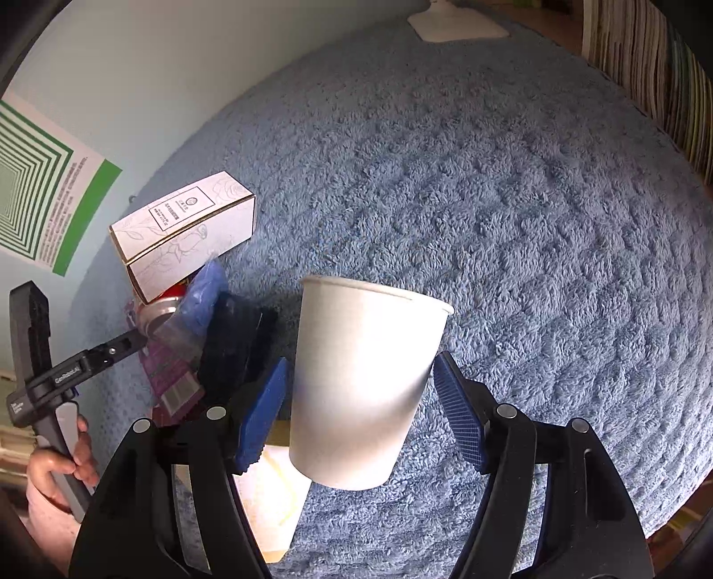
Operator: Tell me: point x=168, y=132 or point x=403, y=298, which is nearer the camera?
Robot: point x=403, y=298
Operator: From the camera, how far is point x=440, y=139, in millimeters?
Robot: 183
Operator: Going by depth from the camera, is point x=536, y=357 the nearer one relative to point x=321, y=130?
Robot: yes
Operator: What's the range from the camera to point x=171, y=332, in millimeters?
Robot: 179
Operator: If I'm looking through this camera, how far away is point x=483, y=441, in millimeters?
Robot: 67
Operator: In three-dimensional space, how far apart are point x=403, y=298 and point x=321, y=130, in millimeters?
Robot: 215
